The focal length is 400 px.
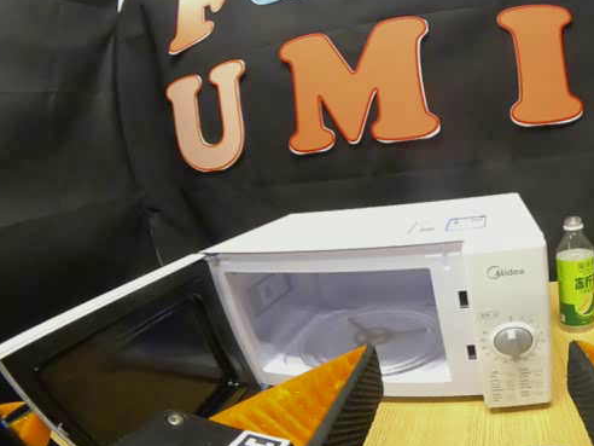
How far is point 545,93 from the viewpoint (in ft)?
2.02

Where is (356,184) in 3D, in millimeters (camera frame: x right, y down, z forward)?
(133, -97, 854)

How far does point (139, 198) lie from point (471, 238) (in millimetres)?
1052

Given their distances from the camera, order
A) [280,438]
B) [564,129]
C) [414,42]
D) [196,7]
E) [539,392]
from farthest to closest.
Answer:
[196,7]
[414,42]
[564,129]
[539,392]
[280,438]

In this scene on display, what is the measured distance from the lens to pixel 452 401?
0.41m

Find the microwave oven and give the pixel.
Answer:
[415,290]

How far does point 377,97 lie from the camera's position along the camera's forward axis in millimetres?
782

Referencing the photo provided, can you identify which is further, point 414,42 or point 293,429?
point 414,42

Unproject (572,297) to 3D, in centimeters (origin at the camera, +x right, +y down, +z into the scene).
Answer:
(39.3, 14.3, 45.9)

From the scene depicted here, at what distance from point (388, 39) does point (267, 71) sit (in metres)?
0.32

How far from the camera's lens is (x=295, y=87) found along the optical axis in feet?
2.86

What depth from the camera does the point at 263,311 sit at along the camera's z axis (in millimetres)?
592

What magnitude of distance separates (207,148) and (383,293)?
651 mm

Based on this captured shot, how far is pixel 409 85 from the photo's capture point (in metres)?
0.74

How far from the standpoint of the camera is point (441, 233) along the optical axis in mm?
386

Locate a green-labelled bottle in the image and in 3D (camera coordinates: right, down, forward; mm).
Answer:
(576,290), at (395, 129, 452)

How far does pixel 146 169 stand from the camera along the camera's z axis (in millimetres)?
1133

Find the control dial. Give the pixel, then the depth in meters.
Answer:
(513, 341), 0.313 meters

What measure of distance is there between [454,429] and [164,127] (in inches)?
42.36

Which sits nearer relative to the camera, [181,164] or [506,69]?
[506,69]
